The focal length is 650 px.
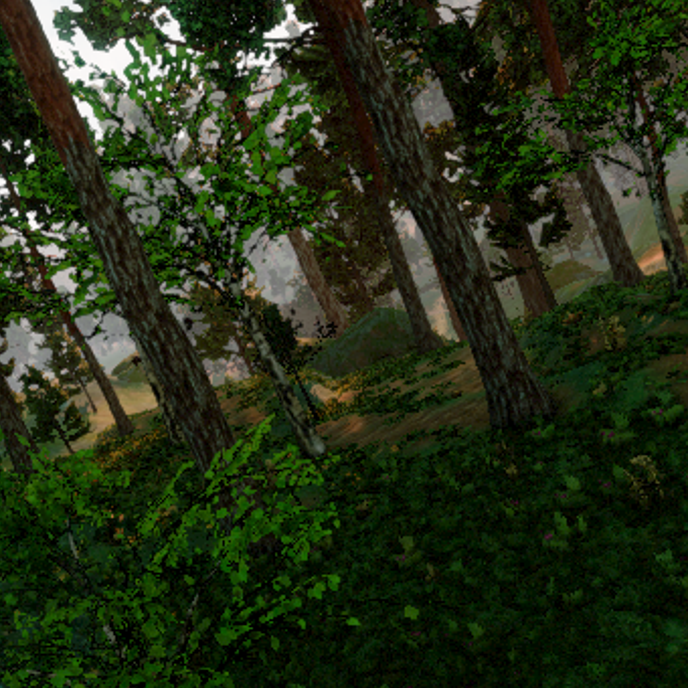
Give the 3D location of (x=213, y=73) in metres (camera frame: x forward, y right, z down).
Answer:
(27.13, -5.66, -11.37)

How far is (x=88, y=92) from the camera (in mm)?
13342

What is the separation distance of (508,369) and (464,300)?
1.73 metres

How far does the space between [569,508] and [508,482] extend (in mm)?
1758

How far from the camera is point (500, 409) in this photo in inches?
573

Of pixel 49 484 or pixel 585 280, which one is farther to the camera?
pixel 585 280

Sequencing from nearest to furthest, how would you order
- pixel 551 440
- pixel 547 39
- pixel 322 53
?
pixel 551 440 → pixel 547 39 → pixel 322 53

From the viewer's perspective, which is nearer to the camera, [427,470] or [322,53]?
[427,470]

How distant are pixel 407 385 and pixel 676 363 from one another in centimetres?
1074

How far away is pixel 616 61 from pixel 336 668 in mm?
12996

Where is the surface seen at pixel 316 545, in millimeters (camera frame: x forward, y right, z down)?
(12458, -597, 3912)

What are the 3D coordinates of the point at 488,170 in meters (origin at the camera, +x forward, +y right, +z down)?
(35.44, 7.21, -8.92)

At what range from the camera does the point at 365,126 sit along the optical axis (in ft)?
91.0

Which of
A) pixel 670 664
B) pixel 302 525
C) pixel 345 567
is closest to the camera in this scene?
pixel 302 525

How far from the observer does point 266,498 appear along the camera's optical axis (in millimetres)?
6395

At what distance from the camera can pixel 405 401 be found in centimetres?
2089

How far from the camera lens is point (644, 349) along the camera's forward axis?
14.6 meters

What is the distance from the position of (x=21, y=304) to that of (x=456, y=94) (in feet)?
81.3

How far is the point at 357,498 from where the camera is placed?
14.4 metres

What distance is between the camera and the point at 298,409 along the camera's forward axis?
18265 mm

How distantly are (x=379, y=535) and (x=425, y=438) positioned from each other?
4.36 metres

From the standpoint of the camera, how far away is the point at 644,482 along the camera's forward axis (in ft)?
33.7

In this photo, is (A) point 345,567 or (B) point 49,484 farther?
(A) point 345,567
